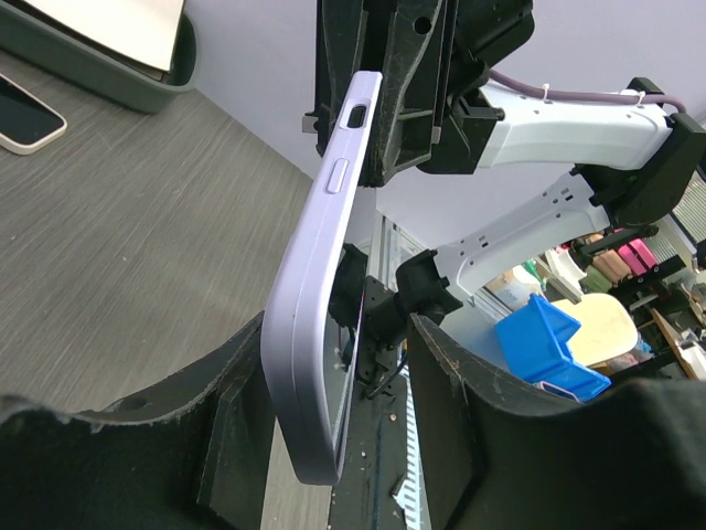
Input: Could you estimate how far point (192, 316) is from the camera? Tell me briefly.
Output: About 45.0 centimetres from the camera.
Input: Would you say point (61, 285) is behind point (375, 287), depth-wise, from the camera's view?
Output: nope
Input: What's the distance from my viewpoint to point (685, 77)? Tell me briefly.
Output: Looks like 66.1 centimetres.
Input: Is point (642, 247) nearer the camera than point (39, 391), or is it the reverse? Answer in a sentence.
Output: Point (39, 391) is nearer the lens.
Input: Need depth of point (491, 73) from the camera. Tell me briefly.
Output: 35.6 centimetres from the camera.
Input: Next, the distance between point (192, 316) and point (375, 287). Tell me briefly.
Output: Looks like 31.5 centimetres.
